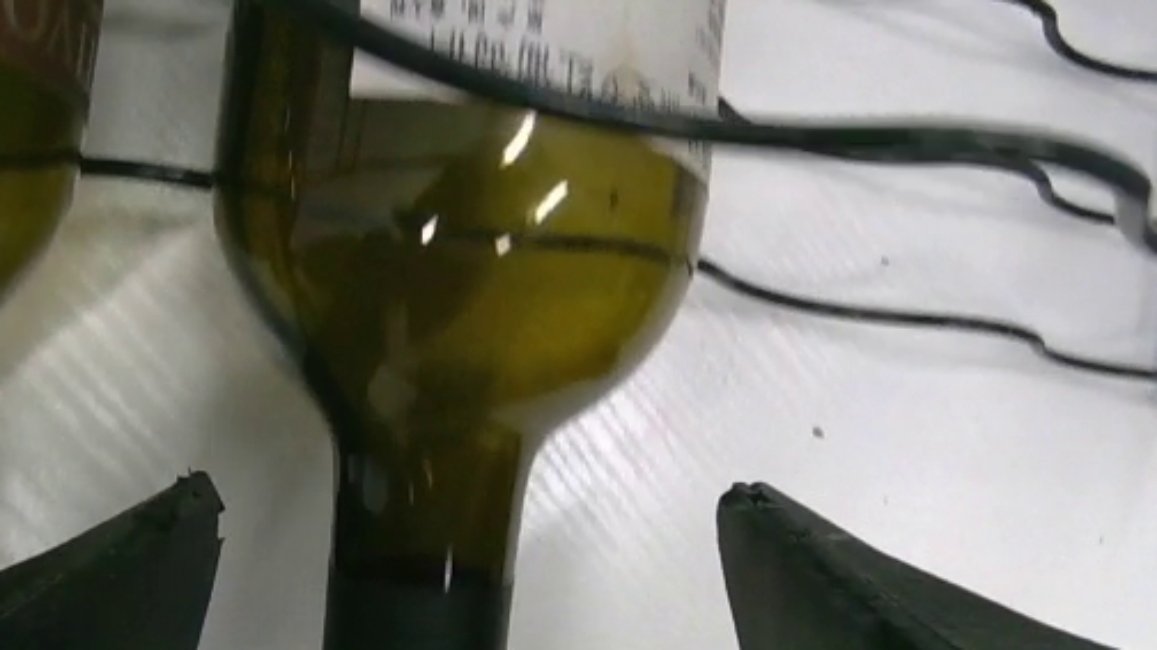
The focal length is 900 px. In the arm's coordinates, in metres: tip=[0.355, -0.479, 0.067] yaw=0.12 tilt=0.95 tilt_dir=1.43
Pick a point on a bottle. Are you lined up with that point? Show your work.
Bottle: pixel (460, 267)
Spot straight below the gripper: (472, 505)
Gap right in the image ≈ -0.013 m
Gap up in the image ≈ 0.033 m
Image right, in the arm's axes = (cos(yaw), sin(yaw)) = (cos(0.12), sin(0.12)) = (0.993, 0.120)
Image up, in the arm's axes = (-sin(yaw), cos(yaw)) = (-0.120, 0.993)
Move = gap right × image right + gap up × image up = -0.013 × (0.993, 0.120) + 0.033 × (-0.120, 0.993) = (-0.017, 0.031) m
Target = tip + move = (0.355, -0.479) + (-0.017, 0.031) = (0.338, -0.448) m
Length of the move = √((-0.017)² + 0.031²) = 0.035 m
Lined up (within 0.02 m)? 0.035 ≥ 0.02, so no
